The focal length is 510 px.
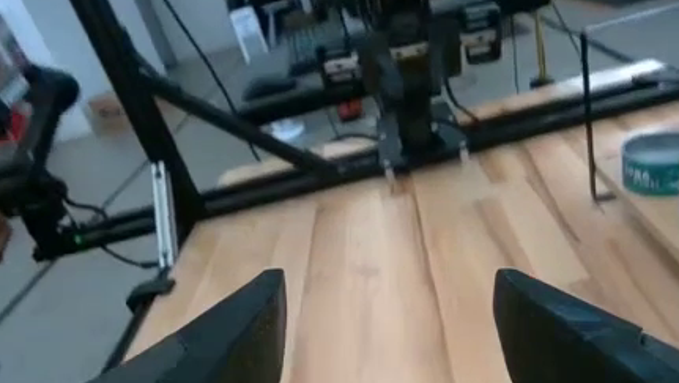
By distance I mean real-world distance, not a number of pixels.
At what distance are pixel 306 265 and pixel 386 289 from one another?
0.395 ft

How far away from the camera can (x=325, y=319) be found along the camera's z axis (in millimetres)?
505

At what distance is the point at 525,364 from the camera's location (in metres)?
0.090

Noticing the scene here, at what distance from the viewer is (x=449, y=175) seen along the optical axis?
68.8 centimetres

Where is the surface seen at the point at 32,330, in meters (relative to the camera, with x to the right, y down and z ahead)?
(-1.354, 0.613, 2.257)

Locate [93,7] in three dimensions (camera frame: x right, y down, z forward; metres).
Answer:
(-0.312, -0.235, 0.657)

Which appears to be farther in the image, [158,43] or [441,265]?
[158,43]

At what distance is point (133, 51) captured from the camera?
70.0cm

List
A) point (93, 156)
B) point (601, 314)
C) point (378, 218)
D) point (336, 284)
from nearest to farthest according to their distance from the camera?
point (601, 314) < point (336, 284) < point (378, 218) < point (93, 156)

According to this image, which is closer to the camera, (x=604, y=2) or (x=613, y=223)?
(x=613, y=223)

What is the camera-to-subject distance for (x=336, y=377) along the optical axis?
43.3 cm

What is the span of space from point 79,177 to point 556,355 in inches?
177.61

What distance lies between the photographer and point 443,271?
51.4 cm

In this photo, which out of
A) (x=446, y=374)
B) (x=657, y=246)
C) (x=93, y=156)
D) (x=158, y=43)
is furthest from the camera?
(x=158, y=43)

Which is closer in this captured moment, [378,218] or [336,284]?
[336,284]

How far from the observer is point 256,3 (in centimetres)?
385.2

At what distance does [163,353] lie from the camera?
6.8 centimetres

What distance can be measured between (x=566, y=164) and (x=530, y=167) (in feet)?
0.140

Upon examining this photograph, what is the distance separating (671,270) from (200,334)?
462 mm

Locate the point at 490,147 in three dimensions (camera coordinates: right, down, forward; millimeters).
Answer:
(215, -62, 722)

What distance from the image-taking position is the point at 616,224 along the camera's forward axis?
1.626ft

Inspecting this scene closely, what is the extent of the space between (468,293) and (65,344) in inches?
81.34

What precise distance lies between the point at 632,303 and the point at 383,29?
329 millimetres
